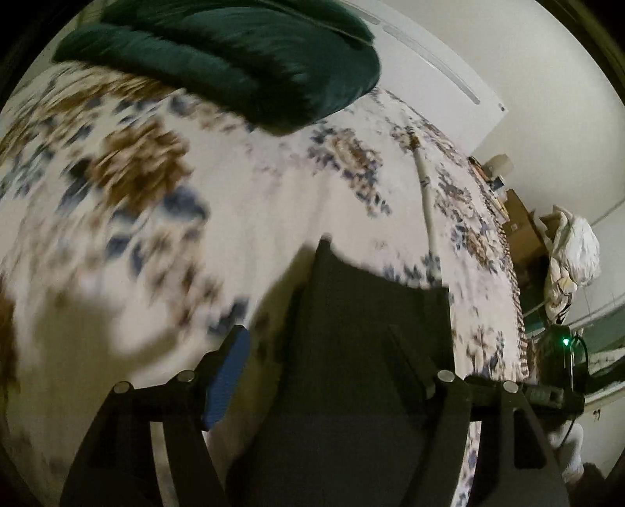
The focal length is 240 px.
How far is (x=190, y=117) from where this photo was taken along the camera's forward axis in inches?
11.24

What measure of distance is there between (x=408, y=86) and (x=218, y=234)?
1225mm

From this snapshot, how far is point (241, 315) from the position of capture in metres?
0.221

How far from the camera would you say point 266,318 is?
0.758 feet

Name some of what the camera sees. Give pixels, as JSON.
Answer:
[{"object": "dark green pillow", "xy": [234, 59]}, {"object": "green light", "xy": [565, 342]}]

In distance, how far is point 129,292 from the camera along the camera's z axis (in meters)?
0.172

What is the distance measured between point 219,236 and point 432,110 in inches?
50.76

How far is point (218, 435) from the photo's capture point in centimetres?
16.1

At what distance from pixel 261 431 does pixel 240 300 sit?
0.418ft

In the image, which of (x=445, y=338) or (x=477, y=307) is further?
(x=477, y=307)

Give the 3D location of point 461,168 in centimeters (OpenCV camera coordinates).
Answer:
(66.6, -43.5, 87.0)

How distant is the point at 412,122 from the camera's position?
32.24 inches

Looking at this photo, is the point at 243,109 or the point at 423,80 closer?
the point at 243,109

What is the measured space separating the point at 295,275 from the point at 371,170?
0.979 ft

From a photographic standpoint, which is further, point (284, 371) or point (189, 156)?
point (189, 156)

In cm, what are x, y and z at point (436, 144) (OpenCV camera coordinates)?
(52.5, -51.2, 83.7)

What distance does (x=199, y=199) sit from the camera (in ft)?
0.809

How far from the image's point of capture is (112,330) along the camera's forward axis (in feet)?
0.493
